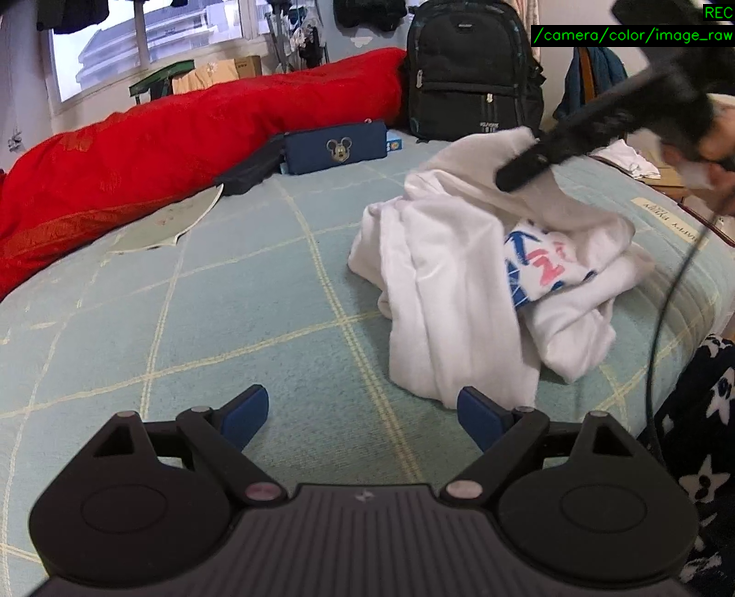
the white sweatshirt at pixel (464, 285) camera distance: 19.2 centimetres
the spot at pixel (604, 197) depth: 44.1 centimetres
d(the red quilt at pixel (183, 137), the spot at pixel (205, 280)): 48.1 centimetres
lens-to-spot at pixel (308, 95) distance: 67.7 centimetres
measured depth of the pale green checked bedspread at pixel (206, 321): 27.2 centimetres
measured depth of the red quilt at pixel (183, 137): 58.9 centimetres
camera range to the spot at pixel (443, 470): 16.3 centimetres
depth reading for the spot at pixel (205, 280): 32.6 centimetres
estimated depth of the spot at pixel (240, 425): 11.6 centimetres
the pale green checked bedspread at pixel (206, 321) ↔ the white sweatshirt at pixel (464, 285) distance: 21.0 centimetres
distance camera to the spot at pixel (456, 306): 19.1 centimetres
